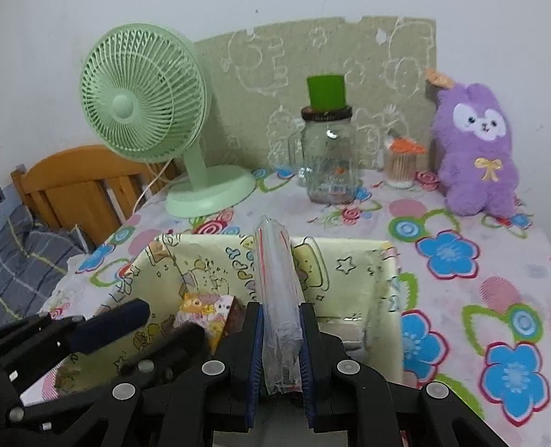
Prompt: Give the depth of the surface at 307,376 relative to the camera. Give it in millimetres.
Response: 76

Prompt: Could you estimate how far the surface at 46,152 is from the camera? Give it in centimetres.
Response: 76.5

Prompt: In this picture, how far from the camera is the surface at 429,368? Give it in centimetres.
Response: 19.1

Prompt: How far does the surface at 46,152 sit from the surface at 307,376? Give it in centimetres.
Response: 111.8

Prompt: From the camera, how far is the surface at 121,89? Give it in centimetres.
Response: 30.9

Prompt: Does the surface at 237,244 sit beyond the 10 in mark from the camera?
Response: No

